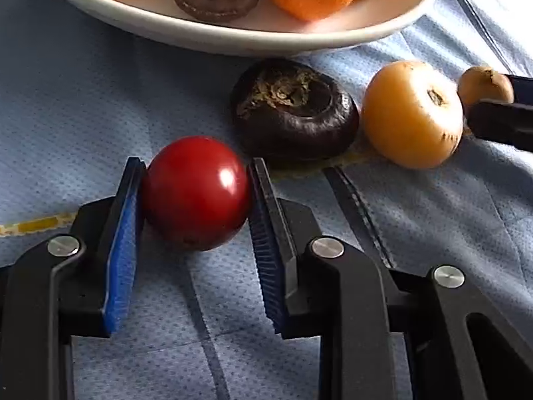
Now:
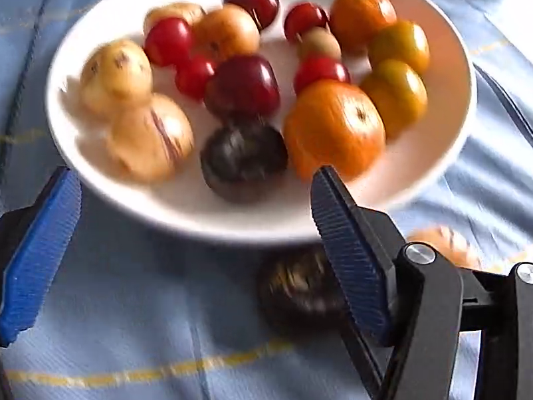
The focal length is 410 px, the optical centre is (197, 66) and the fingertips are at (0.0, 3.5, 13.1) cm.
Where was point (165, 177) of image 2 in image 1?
out of view
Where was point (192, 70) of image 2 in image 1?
out of view
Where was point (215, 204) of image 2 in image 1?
[185, 16]
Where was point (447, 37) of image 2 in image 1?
out of view
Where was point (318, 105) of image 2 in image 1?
out of view
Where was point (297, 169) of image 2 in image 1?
out of view
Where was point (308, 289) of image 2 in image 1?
[294, 106]
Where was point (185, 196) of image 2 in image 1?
[150, 7]
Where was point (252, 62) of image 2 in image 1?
out of view
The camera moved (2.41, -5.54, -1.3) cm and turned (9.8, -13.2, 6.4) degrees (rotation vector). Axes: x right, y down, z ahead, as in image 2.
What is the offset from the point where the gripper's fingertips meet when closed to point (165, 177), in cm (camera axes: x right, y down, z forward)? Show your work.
In image 1: out of view, so can't triangulate
Depth by eye ≈ 19.4 cm
Right of the camera = (x - centre x) * depth / focal length = (165 - 197) * 19.4 / 410 = -1.5 cm
Down from the camera = (y - centre y) * depth / focal length = (177 - 66) * 19.4 / 410 = 5.3 cm
From the fingertips = (right, down, depth) - fingertips = (-1.5, 5.3, 19.4) - (0.0, 3.5, 13.1) = (-1.5, 1.8, 6.3) cm
Would closing now pinch that exact spot? no
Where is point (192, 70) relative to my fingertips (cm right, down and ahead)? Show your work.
In image 1: out of view, so can't triangulate
Depth by eye ≈ 23.4 cm
Right of the camera = (x - centre x) * depth / focal length = (192 - 197) * 23.4 / 410 = -0.3 cm
Down from the camera = (y - centre y) * depth / focal length = (70 - 66) * 23.4 / 410 = 0.2 cm
From the fingertips = (right, down, depth) - fingertips = (-0.3, 0.2, 23.4) - (0.0, 3.5, 13.1) = (-0.3, -3.3, 10.3) cm
Would closing now pinch that exact spot? no
